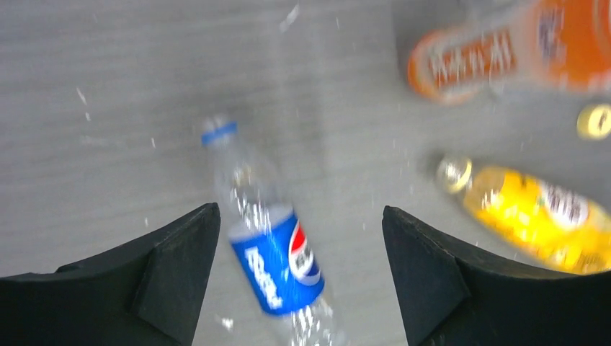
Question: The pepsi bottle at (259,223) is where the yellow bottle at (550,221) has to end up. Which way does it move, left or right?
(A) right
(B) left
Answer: B

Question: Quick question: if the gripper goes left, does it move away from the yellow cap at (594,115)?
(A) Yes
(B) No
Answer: A

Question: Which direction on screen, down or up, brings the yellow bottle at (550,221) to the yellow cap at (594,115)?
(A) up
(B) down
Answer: A

